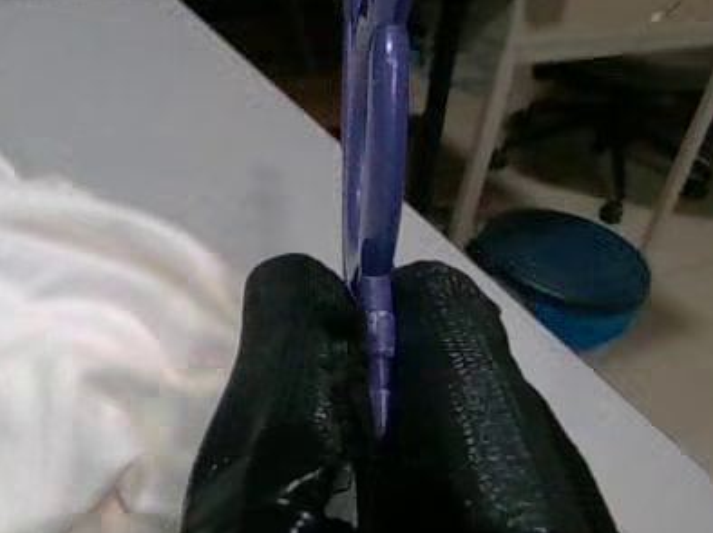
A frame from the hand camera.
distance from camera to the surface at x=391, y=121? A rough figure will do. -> The depth is 8 centimetres.
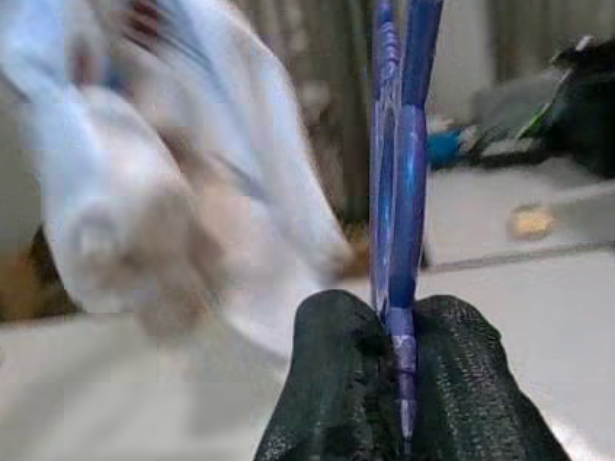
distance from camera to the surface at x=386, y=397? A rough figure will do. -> The depth is 7 centimetres.
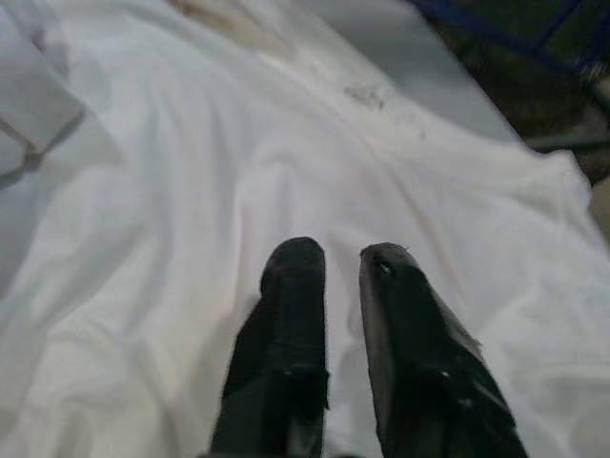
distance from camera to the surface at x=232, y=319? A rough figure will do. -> The depth is 13 centimetres.
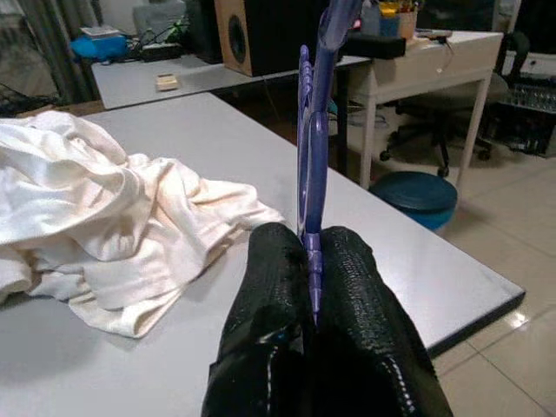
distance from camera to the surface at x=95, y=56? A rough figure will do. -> The depth is 130 centimetres.
